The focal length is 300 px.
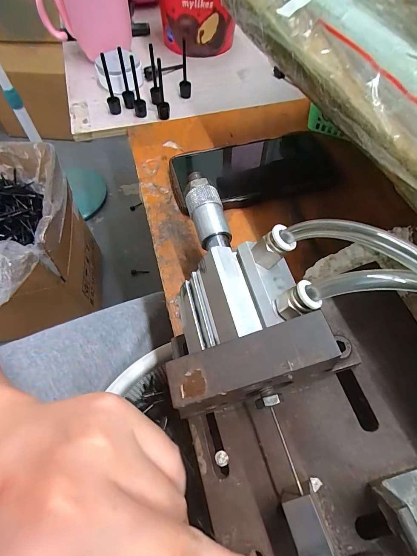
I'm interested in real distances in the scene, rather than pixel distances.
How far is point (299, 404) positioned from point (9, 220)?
0.827 m

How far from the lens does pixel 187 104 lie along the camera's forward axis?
0.387 m

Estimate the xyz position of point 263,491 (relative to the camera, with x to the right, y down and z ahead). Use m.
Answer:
(0.029, 0.115, 0.160)

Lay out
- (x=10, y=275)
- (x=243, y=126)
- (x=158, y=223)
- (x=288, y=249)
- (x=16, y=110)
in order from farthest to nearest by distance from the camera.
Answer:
1. (x=16, y=110)
2. (x=10, y=275)
3. (x=243, y=126)
4. (x=158, y=223)
5. (x=288, y=249)

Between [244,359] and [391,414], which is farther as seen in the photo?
[391,414]

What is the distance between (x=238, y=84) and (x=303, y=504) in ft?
1.541

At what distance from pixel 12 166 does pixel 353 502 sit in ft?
3.074

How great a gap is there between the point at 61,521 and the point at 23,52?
5.060 ft

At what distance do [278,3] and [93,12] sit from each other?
0.294m

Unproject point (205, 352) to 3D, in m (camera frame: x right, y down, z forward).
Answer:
(-0.001, 0.032, 0.128)

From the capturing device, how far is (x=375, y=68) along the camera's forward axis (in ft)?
0.492

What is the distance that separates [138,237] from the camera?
1165mm

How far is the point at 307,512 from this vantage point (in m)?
0.127

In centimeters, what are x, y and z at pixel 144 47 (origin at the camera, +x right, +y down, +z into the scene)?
(-10.1, -36.5, 47.1)

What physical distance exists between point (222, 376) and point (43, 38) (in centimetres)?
156.4

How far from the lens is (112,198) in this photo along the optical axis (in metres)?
1.263

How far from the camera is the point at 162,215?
0.289m

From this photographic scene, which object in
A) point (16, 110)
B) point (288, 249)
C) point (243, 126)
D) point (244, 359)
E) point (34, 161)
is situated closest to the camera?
point (244, 359)

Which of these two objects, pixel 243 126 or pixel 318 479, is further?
pixel 243 126

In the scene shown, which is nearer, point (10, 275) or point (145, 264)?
point (10, 275)

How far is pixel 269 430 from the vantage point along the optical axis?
6.69 inches

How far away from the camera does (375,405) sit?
161 mm

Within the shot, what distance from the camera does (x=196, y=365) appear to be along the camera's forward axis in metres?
0.126
